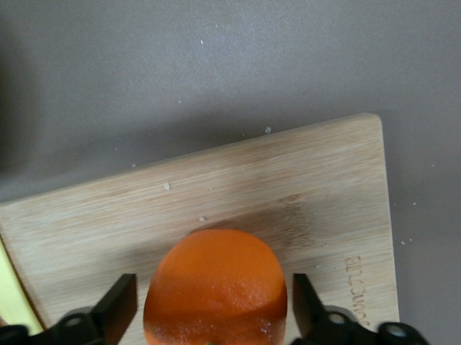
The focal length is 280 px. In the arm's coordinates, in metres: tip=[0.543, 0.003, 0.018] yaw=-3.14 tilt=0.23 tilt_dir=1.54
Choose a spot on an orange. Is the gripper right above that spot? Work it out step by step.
Orange: at (216, 284)
Where the gripper would land: (217, 256)
Gap right in the image ≈ 0.004 m
Gap up in the image ≈ 0.029 m, ignoring height (the point only appears below the landing spot because of the viewpoint)
Image right, in the arm's axes = (cos(yaw), sin(yaw)) = (cos(-3.14), sin(-3.14)) = (-1.000, -0.002)
Image up, in the arm's axes = (-sin(yaw), cos(yaw)) = (0.002, -1.000)
Move = gap right · image right + gap up · image up = 0.004 · (-1.000, -0.002) + 0.029 · (0.002, -1.000) = (-0.004, -0.029) m
Goal = tip + move = (0.543, 0.003) + (-0.004, -0.029) = (0.539, -0.026) m
Distance to move = √((-0.004)² + (-0.029)²) = 0.029 m
Lined up (within 0.02 m)? 0.029 ≥ 0.02, so no
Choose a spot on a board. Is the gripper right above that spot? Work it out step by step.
Board: at (287, 194)
Where the gripper would land: (217, 256)
Gap right in the image ≈ 0.043 m
Gap up in the image ≈ 0.049 m
Image right, in the arm's axes = (cos(yaw), sin(yaw)) = (cos(-3.14), sin(-3.14)) = (-1.000, -0.002)
Image up, in the arm's axes = (-sin(yaw), cos(yaw)) = (0.002, -1.000)
Move = gap right · image right + gap up · image up = 0.043 · (-1.000, -0.002) + 0.049 · (0.002, -1.000) = (-0.043, -0.049) m
Goal = tip + move = (0.543, 0.003) + (-0.043, -0.049) = (0.500, -0.046) m
Distance to move = √((-0.043)² + (-0.049)²) = 0.065 m
Lined up (within 0.02 m)? 0.065 ≥ 0.02, so no
